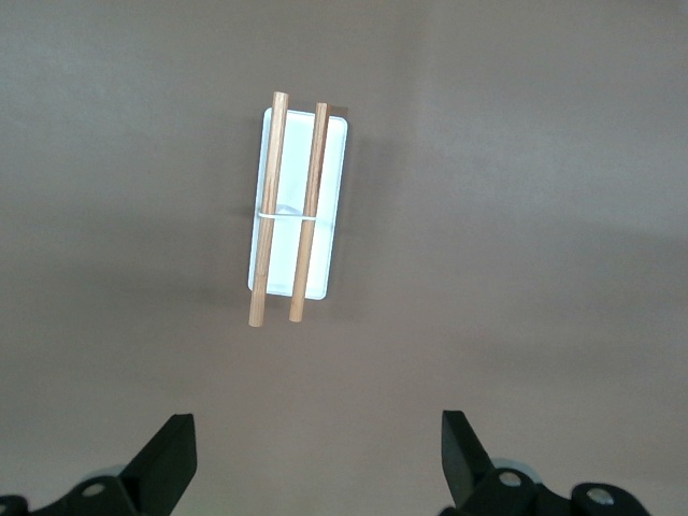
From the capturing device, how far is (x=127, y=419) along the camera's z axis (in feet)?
1.97

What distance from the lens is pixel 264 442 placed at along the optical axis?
24.31 inches

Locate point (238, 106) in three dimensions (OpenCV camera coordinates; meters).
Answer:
(-0.138, -0.196, 0.524)

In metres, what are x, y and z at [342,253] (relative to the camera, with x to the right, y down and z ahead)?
(-0.007, -0.013, 0.566)

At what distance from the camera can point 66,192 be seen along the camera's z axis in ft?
1.76

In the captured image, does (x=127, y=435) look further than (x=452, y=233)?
Yes

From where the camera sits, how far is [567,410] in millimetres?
628

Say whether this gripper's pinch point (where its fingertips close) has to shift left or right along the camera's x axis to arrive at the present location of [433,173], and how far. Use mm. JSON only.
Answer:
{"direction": "right", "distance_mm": 125}

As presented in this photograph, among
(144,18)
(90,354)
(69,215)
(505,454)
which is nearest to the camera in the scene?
(144,18)

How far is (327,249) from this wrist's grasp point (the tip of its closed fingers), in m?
0.40

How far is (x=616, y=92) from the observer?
54.0cm

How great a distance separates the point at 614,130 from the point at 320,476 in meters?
0.65

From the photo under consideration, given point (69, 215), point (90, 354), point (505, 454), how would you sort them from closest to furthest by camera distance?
1. point (69, 215)
2. point (90, 354)
3. point (505, 454)

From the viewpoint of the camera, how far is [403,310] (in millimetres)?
586

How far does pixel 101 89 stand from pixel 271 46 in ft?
0.72

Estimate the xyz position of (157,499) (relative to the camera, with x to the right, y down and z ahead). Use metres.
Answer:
(-0.055, 0.069, 0.120)

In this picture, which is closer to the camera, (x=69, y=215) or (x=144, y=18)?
(x=144, y=18)

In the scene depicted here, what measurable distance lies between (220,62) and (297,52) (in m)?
0.10

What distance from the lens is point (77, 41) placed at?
502mm

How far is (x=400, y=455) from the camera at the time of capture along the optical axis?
2.069ft

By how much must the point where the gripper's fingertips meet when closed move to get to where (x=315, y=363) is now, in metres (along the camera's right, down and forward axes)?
(-0.035, 0.083, 0.432)

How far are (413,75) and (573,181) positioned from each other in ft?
0.85

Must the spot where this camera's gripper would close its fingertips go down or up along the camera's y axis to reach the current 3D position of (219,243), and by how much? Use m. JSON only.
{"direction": "up", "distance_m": 0.088}

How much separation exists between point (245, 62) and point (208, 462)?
22.22 inches

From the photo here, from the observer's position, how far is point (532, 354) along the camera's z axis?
0.61m

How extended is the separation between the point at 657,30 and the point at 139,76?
2.151ft

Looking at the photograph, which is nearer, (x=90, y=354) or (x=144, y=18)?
(x=144, y=18)
